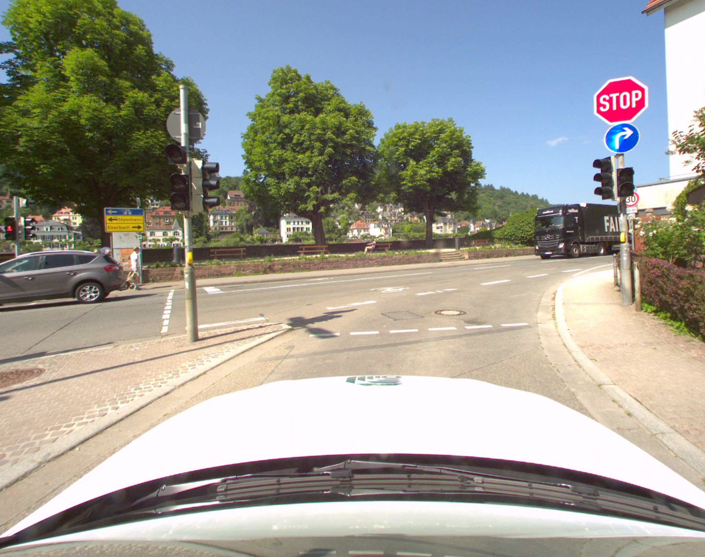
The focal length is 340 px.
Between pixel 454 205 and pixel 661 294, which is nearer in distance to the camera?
pixel 661 294

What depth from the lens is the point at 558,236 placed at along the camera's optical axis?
2339 cm

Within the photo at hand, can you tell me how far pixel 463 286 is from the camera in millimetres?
11227

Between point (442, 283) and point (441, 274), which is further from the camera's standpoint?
point (441, 274)

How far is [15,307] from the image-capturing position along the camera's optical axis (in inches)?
456

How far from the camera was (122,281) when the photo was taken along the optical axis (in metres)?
11.5

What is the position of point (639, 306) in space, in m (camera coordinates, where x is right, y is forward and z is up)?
(5.46, 6.25, -0.53)

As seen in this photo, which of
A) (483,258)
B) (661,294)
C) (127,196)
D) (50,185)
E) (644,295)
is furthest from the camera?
(483,258)

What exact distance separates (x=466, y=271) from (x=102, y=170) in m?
21.8

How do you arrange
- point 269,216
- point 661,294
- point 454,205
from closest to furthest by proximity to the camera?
1. point 661,294
2. point 269,216
3. point 454,205

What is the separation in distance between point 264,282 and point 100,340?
33.5 ft

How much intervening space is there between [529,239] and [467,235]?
613 cm

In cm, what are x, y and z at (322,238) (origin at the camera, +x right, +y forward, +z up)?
(-240, 2812, 332)

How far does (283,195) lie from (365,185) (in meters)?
8.83

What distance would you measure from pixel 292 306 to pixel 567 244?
865 inches

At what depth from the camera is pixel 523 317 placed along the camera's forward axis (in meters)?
6.80

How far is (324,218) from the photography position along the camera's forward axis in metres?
32.5

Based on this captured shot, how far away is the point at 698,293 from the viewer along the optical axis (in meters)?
4.06

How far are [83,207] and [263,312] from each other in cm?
1755

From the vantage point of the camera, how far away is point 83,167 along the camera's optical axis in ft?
61.8

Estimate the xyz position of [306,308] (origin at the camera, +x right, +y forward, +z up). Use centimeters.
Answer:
(-112, 864, -72)

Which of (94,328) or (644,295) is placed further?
(94,328)

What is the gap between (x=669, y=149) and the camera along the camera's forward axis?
6.99 m
